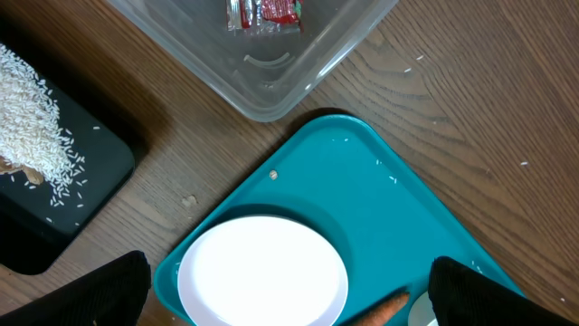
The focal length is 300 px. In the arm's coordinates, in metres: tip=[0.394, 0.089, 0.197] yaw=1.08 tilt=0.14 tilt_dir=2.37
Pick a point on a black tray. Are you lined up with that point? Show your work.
Black tray: pixel (37, 238)
Where the gripper would land: (281, 133)
Offset right in the picture ≈ -0.265 m
Offset up in the picture ≈ -0.118 m
Picture right, in the arm's axes = (cos(yaw), sin(yaw)) = (cos(1.08), sin(1.08)) = (0.471, 0.882)
Picture up, in the arm's axes = (-sin(yaw), cos(yaw)) = (-0.882, 0.471)
Move = offset right · picture right + offset up · picture up = -0.265 · (0.471, 0.882) + (-0.118) · (-0.882, 0.471) = (-0.021, -0.289) m
Target = tip + move = (0.394, 0.089) + (-0.021, -0.289) = (0.373, -0.200) m
Distance to move = √((-0.021)² + (-0.289)²) = 0.290 m
Lined up (within 0.02 m)? 0.290 ≥ 0.02, so no
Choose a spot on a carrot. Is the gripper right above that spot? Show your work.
Carrot: pixel (383, 312)
Where the gripper would land: (281, 133)
Offset right in the picture ≈ 0.120 m
Offset up in the picture ≈ -0.209 m
Picture right, in the arm's axes = (cos(yaw), sin(yaw)) = (cos(1.08), sin(1.08)) = (0.471, 0.882)
Picture up, in the arm's axes = (-sin(yaw), cos(yaw)) = (-0.882, 0.471)
Move = offset right · picture right + offset up · picture up = 0.120 · (0.471, 0.882) + (-0.209) · (-0.882, 0.471) = (0.241, 0.007) m
Target = tip + move = (0.394, 0.089) + (0.241, 0.007) = (0.635, 0.096) m
Distance to move = √(0.241² + 0.007²) = 0.241 m
Lined up (within 0.02 m)? 0.241 ≥ 0.02, so no
